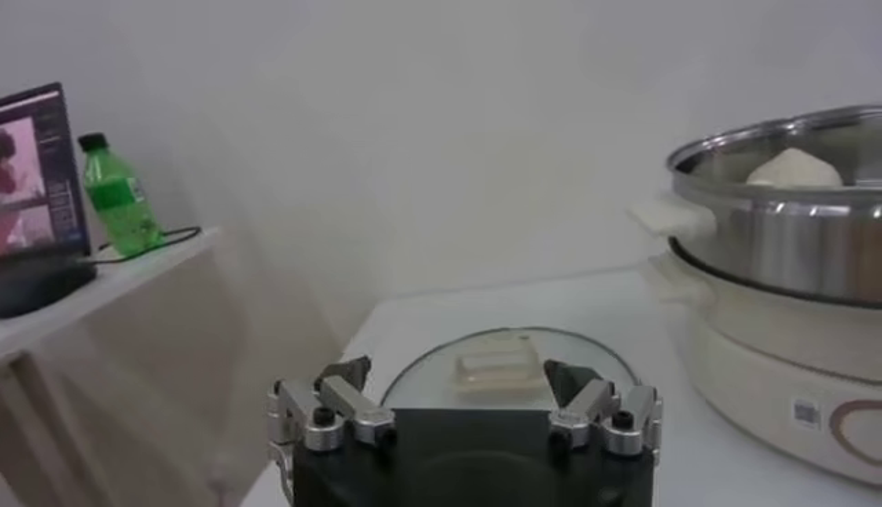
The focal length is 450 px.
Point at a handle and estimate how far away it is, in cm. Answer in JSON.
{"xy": [669, 215], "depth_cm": 35.5}
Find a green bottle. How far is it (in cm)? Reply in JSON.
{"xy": [112, 183], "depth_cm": 59.8}
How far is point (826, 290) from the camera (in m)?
0.281
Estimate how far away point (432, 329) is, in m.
0.676
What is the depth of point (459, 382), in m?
0.486
